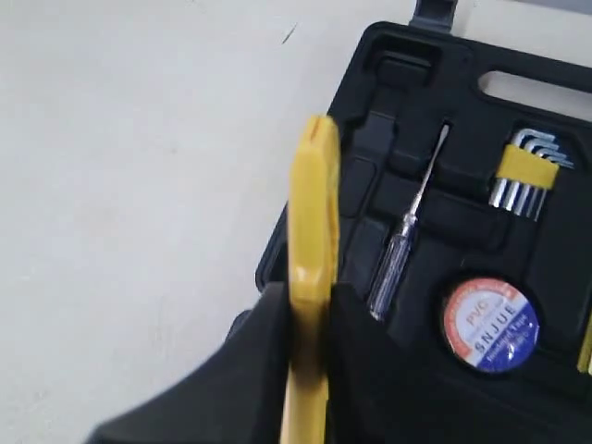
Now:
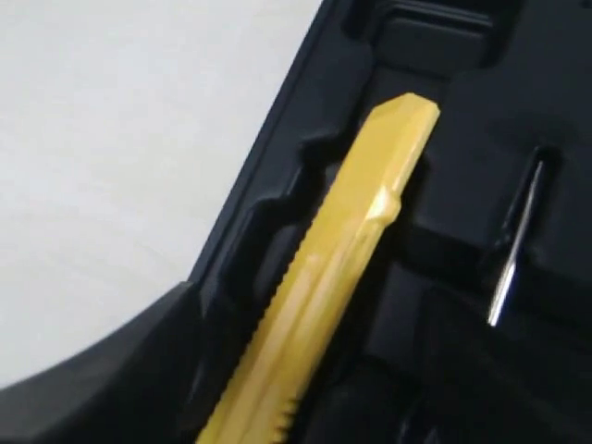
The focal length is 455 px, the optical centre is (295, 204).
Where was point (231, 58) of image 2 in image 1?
[301, 76]
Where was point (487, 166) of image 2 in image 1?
[423, 128]
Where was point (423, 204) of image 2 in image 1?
[396, 144]
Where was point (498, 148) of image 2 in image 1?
[427, 121]
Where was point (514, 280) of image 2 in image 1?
[432, 173]
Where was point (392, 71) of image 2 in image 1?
[384, 86]
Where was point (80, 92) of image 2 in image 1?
[217, 91]
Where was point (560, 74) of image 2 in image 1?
[454, 90]
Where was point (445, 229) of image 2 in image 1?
[405, 154]
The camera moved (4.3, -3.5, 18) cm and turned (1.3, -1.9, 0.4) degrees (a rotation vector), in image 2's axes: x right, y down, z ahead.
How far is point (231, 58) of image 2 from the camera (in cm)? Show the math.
Same point in image 1: (301, 76)
Lens distortion: small
Without the rotation = (301, 76) rotated by (-1.3, 1.9, -0.4) degrees = (315, 87)
Disparity in x = 315 − 231 = 84 px
Pixels from centre = 315 − 295 = 20 px
Depth = (focal length × move right − pixels from centre × move ahead) / disparity = (455 × 4.3 − 20 × 18) / 84 = (1956.5 − 360) / 84 = 1596.5 / 84 = 19.0 cm
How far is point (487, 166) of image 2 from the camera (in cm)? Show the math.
Same point in image 1: (423, 128)
Lens distortion: small
Without the rotation = (423, 128) rotated by (-1.3, 1.9, -0.4) degrees = (438, 137)
Disparity in x = 438 − 487 = -49 px
Pixels from centre = 438 − 295 = 143 px
Depth = (focal length × move right − pixels from centre × move ahead) / disparity = (455 × 4.3 − 143 × 18) / (-49) = (1956.5 − 2574) / (-49) = -617.5 / (-49) = 12.6 cm
